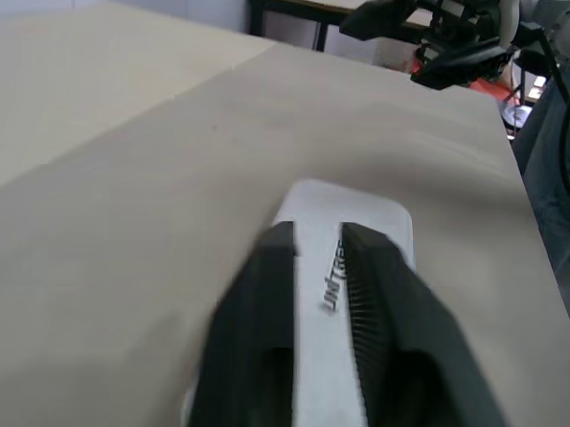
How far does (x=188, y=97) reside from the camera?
45.9cm

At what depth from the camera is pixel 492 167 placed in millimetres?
429

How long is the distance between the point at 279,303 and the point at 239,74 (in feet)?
1.754

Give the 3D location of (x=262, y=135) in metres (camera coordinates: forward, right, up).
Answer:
(0.397, -0.024, 0.082)

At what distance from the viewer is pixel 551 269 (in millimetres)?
292

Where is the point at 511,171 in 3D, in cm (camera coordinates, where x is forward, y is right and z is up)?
(42.8, 26.3, 4.9)

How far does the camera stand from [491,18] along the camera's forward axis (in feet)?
0.863

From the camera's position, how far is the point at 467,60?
0.883ft

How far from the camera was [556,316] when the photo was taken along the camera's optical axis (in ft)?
0.831

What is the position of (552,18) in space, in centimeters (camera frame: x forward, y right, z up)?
(29.5, 21.6, 15.8)

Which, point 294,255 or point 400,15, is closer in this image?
point 294,255

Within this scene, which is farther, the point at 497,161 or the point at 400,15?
the point at 497,161

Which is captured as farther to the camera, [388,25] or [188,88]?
[188,88]

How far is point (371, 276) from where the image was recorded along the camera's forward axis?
0.072 m

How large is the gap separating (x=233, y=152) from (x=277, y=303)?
30.5 cm

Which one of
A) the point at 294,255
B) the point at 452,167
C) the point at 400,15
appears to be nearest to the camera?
the point at 294,255

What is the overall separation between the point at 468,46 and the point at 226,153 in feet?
0.718

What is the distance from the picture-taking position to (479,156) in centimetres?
44.7

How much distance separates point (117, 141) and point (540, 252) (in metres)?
0.386

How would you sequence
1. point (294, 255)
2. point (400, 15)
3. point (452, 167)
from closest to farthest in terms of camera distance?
point (294, 255), point (400, 15), point (452, 167)

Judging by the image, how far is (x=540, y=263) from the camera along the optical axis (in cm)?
29.5

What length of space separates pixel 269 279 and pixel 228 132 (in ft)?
1.114

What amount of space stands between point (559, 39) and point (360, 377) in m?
0.352
